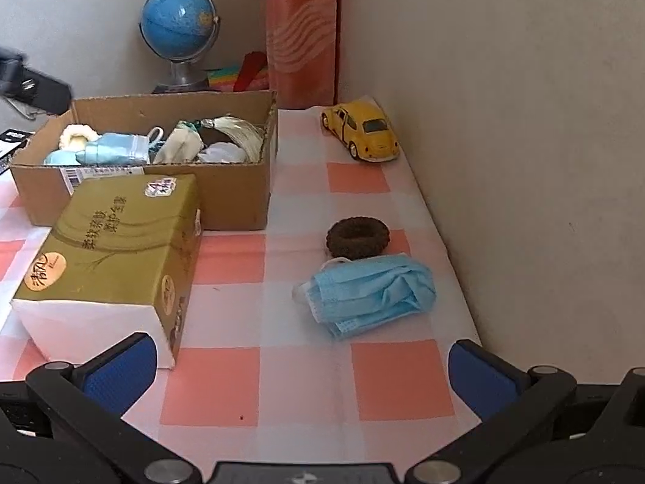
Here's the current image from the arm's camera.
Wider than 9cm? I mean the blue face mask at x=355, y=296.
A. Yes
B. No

B.

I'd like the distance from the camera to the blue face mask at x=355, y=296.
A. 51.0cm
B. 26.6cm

B.

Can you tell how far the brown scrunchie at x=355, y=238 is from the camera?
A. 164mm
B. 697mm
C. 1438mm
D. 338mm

D.

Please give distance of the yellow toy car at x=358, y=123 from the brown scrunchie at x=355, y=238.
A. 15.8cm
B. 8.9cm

A.

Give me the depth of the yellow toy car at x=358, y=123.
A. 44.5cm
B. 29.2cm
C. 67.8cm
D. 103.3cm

A.

